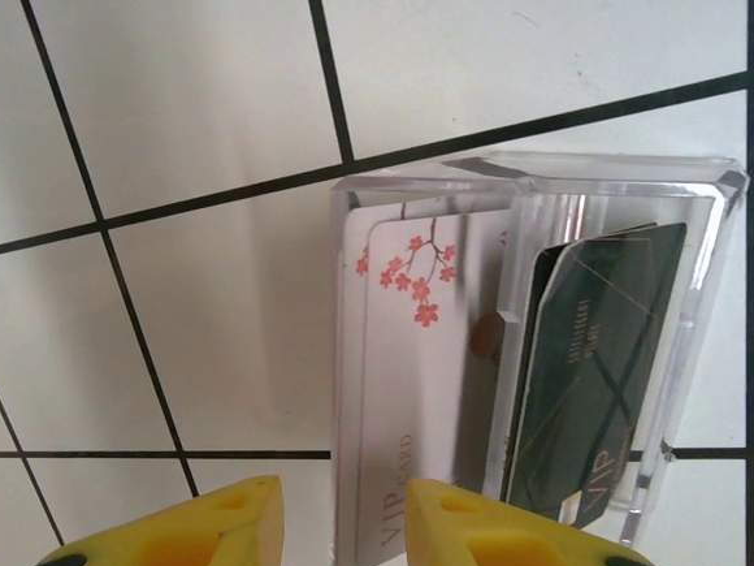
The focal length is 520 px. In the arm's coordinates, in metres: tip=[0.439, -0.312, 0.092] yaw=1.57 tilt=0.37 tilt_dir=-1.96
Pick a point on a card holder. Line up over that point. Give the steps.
Card holder: pixel (429, 201)
Going straight down, the gripper lands at: (357, 476)
Offset right in the picture ≈ 0.008 m
Offset up in the picture ≈ 0.052 m
Picture right, in the arm's axes = (cos(yaw), sin(yaw)) = (cos(1.57), sin(1.57)) = (0.001, 1.000)
Picture up, in the arm's axes = (-sin(yaw), cos(yaw)) = (-1.000, 0.001)
Move = offset right × picture right + offset up × picture up = 0.008 × (0.001, 1.000) + 0.052 × (-1.000, 0.001) = (-0.052, 0.008) m
Goal = tip + move = (0.439, -0.312) + (-0.052, 0.008) = (0.387, -0.304) m
Distance to move = √((-0.052)² + 0.008²) = 0.053 m
Lined up before the move (within 0.02 m)? 0.053 ≥ 0.02, so no
